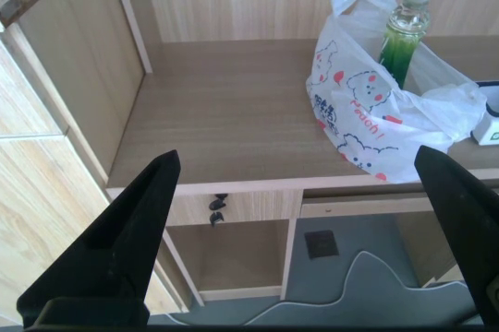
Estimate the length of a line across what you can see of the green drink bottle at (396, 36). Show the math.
Real size ≈ 5.6 cm
Endpoints: (385, 32), (417, 45)
Size in the image = sqrt((417 - 385)^2 + (45 - 32)^2) = 35 px
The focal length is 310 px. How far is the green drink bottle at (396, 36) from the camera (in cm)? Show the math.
Depth = focal length * real size / size in the image = 310 * 5.6 / 35 = 49.6 cm
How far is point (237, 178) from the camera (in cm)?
48.9
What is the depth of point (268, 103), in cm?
59.5
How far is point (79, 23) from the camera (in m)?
0.42
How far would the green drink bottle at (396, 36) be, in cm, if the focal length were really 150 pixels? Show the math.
Depth = focal length * real size / size in the image = 150 * 5.6 / 35 = 24.0 cm
